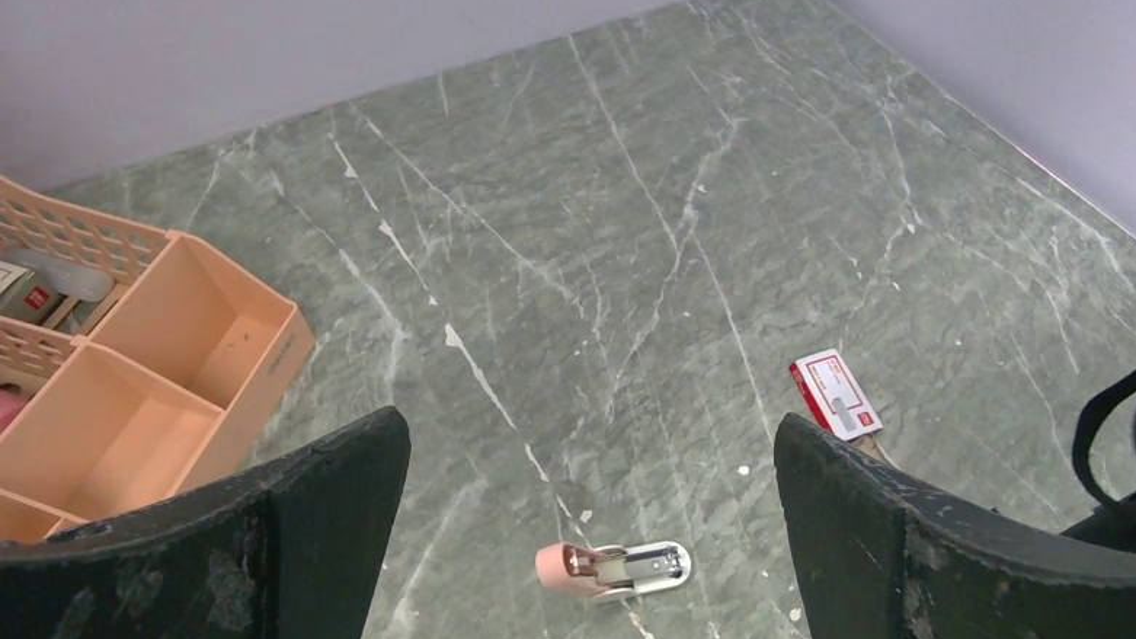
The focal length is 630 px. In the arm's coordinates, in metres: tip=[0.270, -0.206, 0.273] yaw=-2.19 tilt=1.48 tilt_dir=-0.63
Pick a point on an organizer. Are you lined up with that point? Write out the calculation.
Organizer: pixel (152, 389)
Going straight down, the gripper lands at: (553, 624)
Offset right in the picture ≈ -0.246 m
Offset up in the picture ≈ 0.112 m
Picture right, in the arm's axes = (cos(yaw), sin(yaw)) = (cos(-2.19), sin(-2.19)) = (-0.580, -0.814)
Picture up, in the arm's axes = (-sin(yaw), cos(yaw)) = (0.814, -0.580)
Move = offset right · picture right + offset up · picture up = -0.246 · (-0.580, -0.814) + 0.112 · (0.814, -0.580) = (0.234, 0.135) m
Goal = tip + move = (0.270, -0.206) + (0.234, 0.135) = (0.504, -0.071) m
Distance to move = √(0.234² + 0.135²) = 0.270 m
Lined up (within 0.02 m)? 0.270 ≥ 0.02, so no
